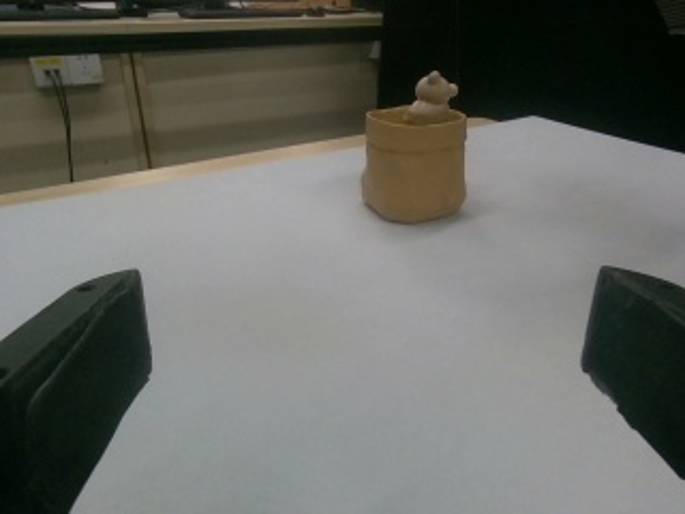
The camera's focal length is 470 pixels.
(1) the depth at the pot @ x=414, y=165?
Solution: Maybe 13.6 inches.
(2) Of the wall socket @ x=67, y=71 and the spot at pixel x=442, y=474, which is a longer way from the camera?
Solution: Looks like the wall socket @ x=67, y=71.
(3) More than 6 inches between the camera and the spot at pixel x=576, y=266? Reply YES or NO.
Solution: YES
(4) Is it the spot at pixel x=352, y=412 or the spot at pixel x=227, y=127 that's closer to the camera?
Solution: It looks like the spot at pixel x=352, y=412 is nearer.
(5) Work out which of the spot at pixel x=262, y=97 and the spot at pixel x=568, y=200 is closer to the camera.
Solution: The spot at pixel x=568, y=200, it seems.
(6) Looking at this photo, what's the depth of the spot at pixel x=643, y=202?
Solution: Depth: 16.8 inches.
